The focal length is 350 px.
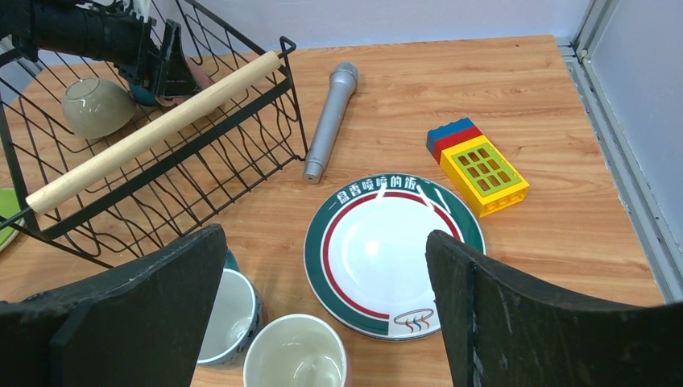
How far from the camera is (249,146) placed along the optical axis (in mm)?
557

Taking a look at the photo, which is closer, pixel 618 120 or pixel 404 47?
pixel 618 120

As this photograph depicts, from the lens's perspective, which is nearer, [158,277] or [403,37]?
[158,277]

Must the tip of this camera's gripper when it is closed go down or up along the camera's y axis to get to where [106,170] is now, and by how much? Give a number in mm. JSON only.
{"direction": "up", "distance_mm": 36}

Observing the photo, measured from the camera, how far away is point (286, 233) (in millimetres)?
458

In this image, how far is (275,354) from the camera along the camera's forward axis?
30.3 cm

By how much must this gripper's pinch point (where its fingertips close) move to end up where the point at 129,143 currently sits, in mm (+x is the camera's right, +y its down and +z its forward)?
(-177, -60, 151)

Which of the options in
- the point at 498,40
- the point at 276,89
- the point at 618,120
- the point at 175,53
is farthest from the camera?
the point at 498,40

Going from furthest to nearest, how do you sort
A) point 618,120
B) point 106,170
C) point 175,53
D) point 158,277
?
point 618,120
point 175,53
point 106,170
point 158,277

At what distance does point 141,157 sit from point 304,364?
1.426 feet

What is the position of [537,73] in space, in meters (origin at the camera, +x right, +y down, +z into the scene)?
(0.330, -0.195, 0.567)

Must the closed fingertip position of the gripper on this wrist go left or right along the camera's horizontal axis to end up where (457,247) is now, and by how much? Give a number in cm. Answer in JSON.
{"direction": "right", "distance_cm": 4.5}

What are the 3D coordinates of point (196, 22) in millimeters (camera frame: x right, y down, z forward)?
(-279, -335, 679)

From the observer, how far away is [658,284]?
14.87 inches

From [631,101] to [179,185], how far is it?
69.5 centimetres

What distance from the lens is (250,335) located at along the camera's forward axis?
29.0 cm

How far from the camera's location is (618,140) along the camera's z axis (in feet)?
1.712

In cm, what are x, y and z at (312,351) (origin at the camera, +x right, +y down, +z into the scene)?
(-2.4, 15.6, 33.6)

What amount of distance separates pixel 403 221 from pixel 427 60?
353 mm

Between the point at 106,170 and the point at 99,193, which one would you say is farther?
the point at 99,193

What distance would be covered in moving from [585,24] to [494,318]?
731mm

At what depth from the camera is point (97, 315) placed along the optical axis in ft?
0.234

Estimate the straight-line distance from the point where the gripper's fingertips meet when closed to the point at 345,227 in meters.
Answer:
0.279

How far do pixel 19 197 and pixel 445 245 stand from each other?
430 mm

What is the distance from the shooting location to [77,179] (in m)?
0.287

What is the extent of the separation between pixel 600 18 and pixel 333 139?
0.504 metres

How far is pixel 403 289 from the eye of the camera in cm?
37.7
